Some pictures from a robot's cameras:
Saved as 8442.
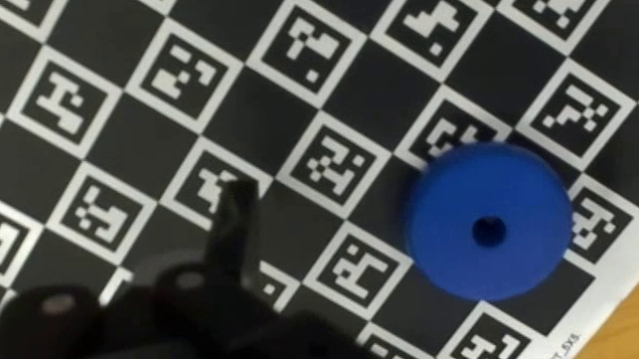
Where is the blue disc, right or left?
right
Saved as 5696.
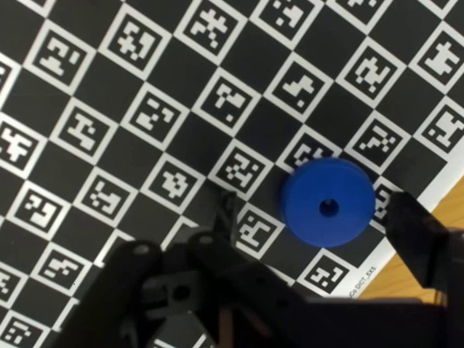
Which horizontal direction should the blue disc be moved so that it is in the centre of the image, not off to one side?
left
